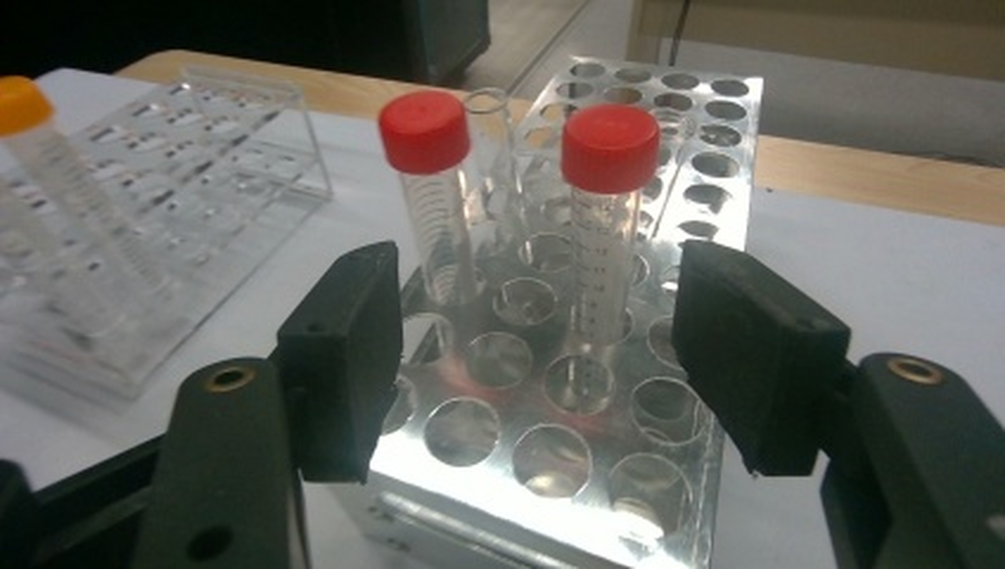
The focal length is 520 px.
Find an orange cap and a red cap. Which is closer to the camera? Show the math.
Orange cap: pixel (27, 107), depth ≈ 16.6 cm
Red cap: pixel (612, 131), depth ≈ 10.9 cm
Depths: 10.9 < 16.6
Closer: red cap
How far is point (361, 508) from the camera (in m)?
0.157
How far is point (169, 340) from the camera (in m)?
0.242
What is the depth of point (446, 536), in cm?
14.4
